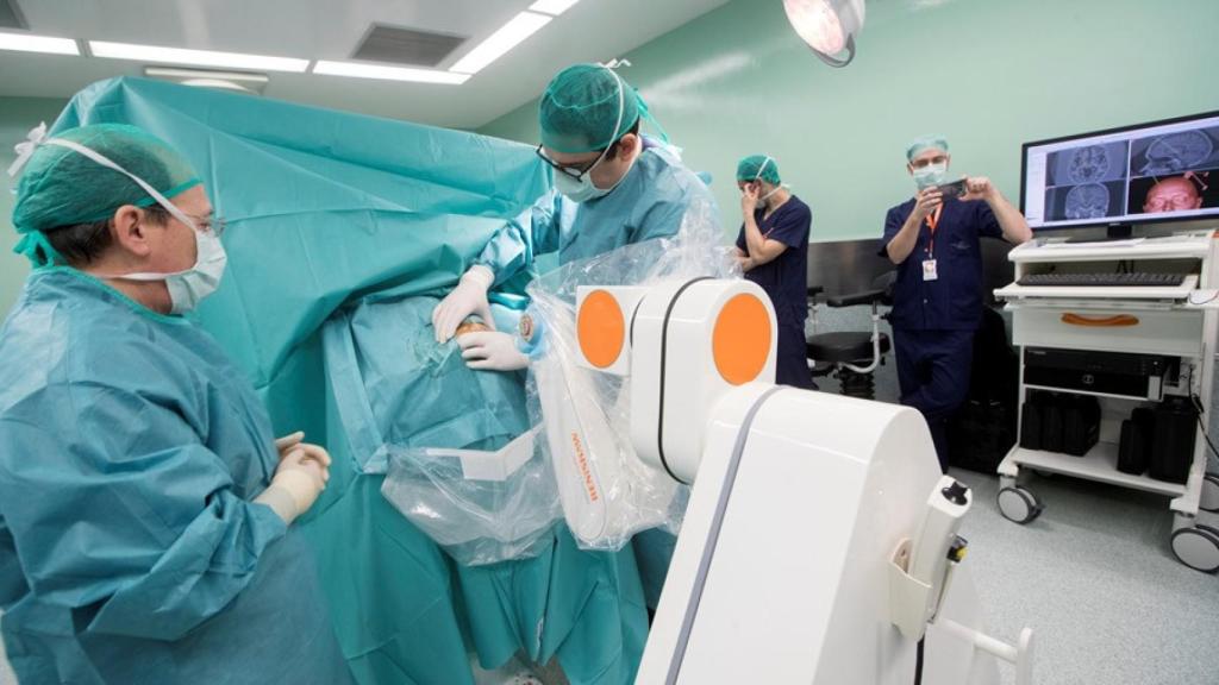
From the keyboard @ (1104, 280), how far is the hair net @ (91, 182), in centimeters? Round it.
Just about 232cm.
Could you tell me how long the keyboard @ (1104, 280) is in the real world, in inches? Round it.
It measures roughly 19in.
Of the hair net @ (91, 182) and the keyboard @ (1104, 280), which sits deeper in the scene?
The keyboard, I'd say.
